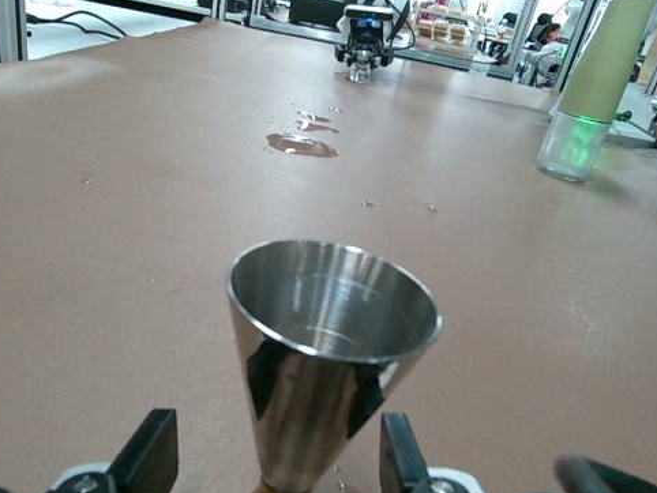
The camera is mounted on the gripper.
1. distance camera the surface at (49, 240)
33.4 cm
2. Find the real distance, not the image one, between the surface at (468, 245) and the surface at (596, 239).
17.3 cm
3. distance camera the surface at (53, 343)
25.1 cm
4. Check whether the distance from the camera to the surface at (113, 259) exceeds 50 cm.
no
